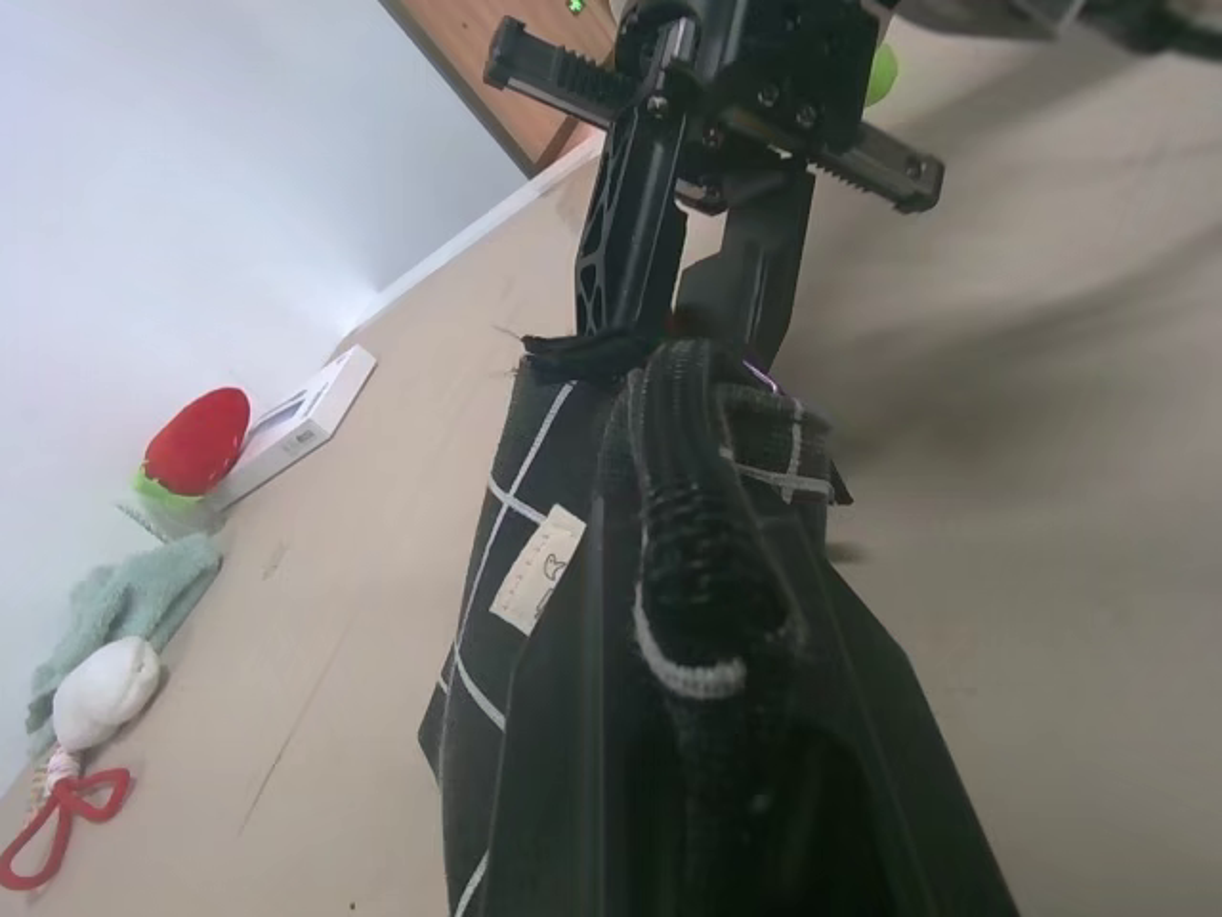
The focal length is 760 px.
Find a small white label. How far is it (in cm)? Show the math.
Pixel: (541, 564)
Edges: (508, 622), (570, 512)
Apparent size = sqrt((570 - 508)**2 + (622 - 512)**2) = 126 px
Real size ~ 2.1 cm
Depth = focal length * real size / apparent size = 760 * 2.1 / 126 = 12.7 cm
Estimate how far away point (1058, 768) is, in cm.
10.8
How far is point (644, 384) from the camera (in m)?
0.083
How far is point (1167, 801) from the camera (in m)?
0.097
